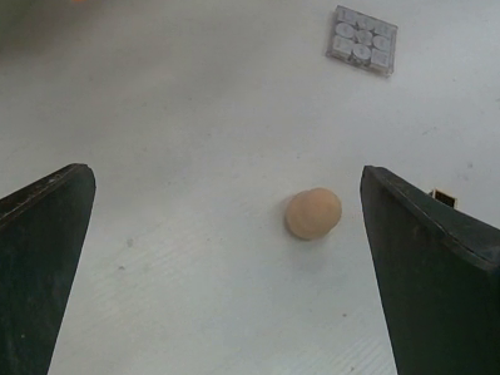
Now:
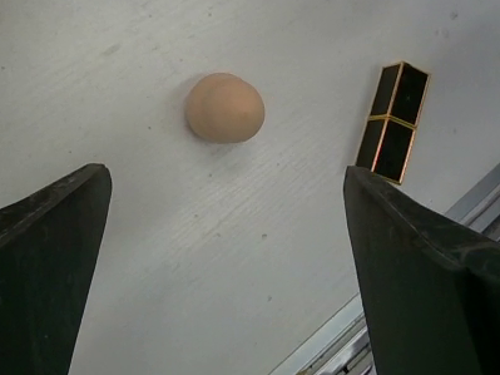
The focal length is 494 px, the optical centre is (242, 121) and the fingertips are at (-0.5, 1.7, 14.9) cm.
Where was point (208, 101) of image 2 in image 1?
[304, 202]
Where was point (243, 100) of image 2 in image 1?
[328, 197]
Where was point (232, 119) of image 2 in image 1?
[321, 209]
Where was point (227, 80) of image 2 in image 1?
[315, 190]
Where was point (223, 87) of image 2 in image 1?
[313, 193]
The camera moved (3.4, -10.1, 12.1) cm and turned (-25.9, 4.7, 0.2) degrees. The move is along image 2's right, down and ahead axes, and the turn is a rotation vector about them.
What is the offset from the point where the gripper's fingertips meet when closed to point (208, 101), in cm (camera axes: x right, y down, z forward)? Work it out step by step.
Match in image 1: (304, 202)
Lens distortion: small
With the camera's turn undone = (304, 202) rotated by (25.9, -4.7, -0.2) degrees = (264, -26)
Shift in y = -26 - 101 = -127 px
Pixels from centre = -26 - 121 = -147 px
Depth = (focal length * move down - pixels from centre * move ahead) / shift = (494 * (-10.1) - (-147) * 12.1) / (-127) = (-4989.4 - (-1778.7)) / (-127) = -3210.7 / (-127) = 25.3 cm
Right of the camera = (x - centre x) * depth / focal length = (208 - 242) * 25.3 / 494 = -1.7 cm
Down from the camera = (y - centre y) * depth / focal length = (101 - 121) * 25.3 / 494 = -1.0 cm
Offset = (right, down, depth) - fingertips = (-1.7, -1.0, 25.3) - (-0.5, 1.7, 14.9) = (-1.2, -2.7, 10.4) cm
Between the fingers? no
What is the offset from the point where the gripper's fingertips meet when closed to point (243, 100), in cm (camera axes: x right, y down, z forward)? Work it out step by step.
Match in image 1: (328, 197)
Lens distortion: small
With the camera's turn undone = (328, 197) rotated by (25.9, -4.7, -0.2) degrees = (288, -31)
Shift in y = -31 - 100 = -131 px
Pixels from centre = -31 - 121 = -152 px
Depth = (focal length * move down - pixels from centre * move ahead) / shift = (494 * (-10.1) - (-152) * 12.1) / (-131) = (-4989.4 - (-1839.2)) / (-131) = -3150.2 / (-131) = 24.0 cm
Right of the camera = (x - centre x) * depth / focal length = (243 - 242) * 24.0 / 494 = 0.0 cm
Down from the camera = (y - centre y) * depth / focal length = (100 - 121) * 24.0 / 494 = -1.0 cm
Offset = (right, down, depth) - fingertips = (0.0, -1.0, 24.0) - (-0.5, 1.7, 14.9) = (0.5, -2.7, 9.1) cm
Between the fingers? no
